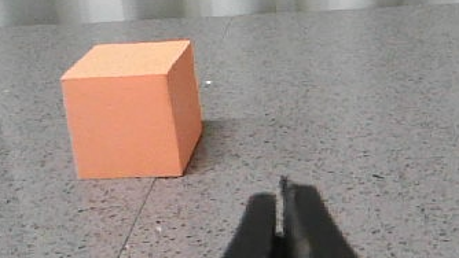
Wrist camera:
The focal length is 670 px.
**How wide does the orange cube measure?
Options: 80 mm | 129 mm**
80 mm

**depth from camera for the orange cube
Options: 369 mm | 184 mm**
369 mm

